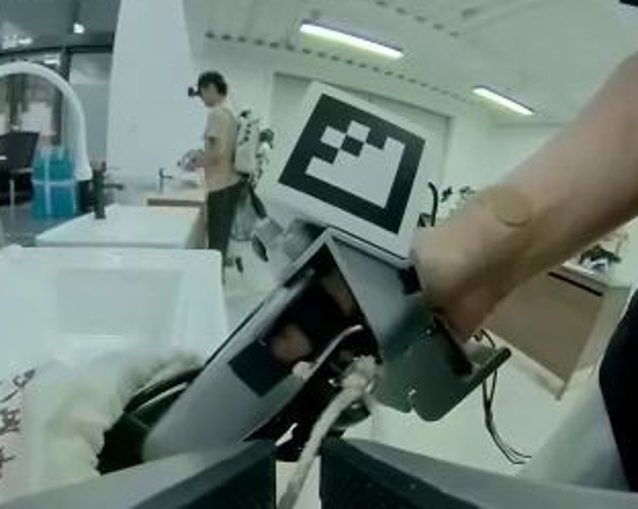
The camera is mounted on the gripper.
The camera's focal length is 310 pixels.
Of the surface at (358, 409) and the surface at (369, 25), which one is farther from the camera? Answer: the surface at (369, 25)
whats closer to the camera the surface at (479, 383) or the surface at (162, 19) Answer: the surface at (479, 383)
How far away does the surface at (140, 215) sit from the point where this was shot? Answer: 1.09 m
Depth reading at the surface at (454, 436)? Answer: 1.29 m
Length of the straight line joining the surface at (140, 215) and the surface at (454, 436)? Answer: 1.71 m
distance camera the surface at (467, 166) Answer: 5.40 m
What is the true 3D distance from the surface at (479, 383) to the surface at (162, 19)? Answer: 5.19 m
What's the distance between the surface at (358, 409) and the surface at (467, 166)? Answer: 6.16 m
